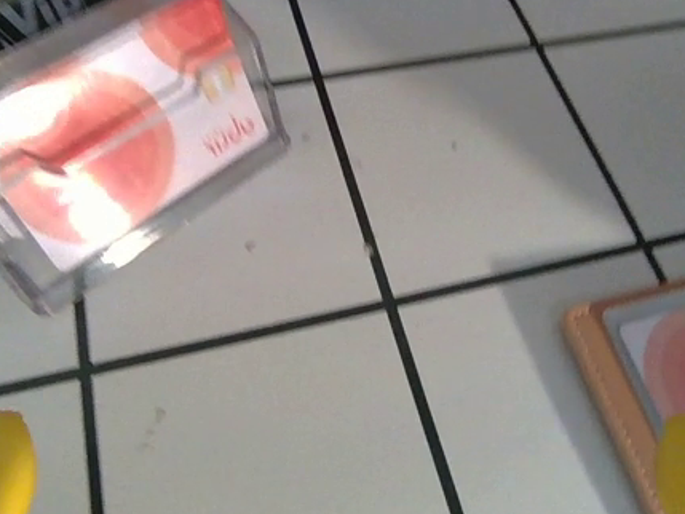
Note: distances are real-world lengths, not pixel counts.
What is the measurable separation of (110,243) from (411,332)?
0.10 meters

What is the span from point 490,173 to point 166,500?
159 millimetres

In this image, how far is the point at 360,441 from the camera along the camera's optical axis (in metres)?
0.20

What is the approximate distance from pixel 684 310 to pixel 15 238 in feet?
0.72

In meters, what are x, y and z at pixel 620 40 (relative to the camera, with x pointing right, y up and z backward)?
(0.125, 0.097, -0.279)

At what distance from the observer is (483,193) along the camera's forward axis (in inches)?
9.34

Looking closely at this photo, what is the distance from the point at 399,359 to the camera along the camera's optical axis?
20.7 cm

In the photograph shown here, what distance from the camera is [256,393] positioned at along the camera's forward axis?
0.652 ft

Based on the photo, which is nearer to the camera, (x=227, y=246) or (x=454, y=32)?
(x=227, y=246)

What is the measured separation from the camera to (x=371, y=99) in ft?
0.82

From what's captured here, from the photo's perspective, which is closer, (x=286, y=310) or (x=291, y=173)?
(x=286, y=310)

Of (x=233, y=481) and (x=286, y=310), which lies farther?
(x=286, y=310)

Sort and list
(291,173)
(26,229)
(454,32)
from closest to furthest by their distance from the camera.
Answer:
1. (26,229)
2. (291,173)
3. (454,32)

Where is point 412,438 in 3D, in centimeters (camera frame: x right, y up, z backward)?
(2.1, -5.5, -19.7)

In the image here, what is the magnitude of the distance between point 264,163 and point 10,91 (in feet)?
0.29

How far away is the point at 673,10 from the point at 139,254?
264mm

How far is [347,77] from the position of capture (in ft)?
0.84

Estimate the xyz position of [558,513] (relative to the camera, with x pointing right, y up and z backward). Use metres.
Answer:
(0.064, -0.076, -0.192)

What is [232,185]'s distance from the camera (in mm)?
227

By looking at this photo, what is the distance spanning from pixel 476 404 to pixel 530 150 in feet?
0.34

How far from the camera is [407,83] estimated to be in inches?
10.11

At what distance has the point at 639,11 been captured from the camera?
28.8 cm

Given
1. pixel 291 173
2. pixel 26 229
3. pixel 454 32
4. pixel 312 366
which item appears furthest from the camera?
pixel 454 32
